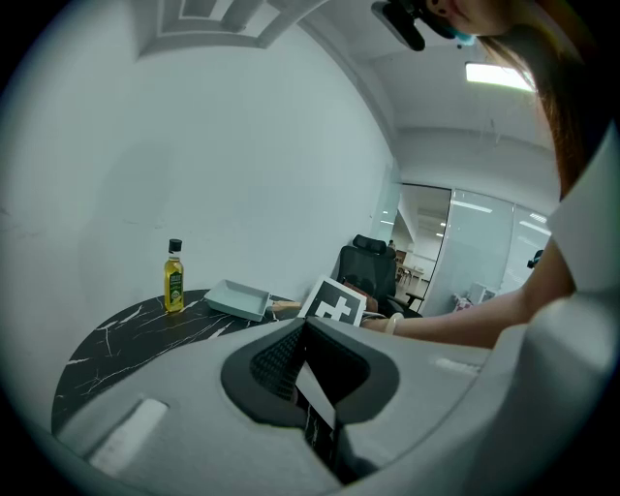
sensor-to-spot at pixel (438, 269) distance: 1.85 metres
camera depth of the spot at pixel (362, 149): 1.31 metres
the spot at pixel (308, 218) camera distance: 1.05 metres
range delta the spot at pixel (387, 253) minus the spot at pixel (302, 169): 0.64 metres
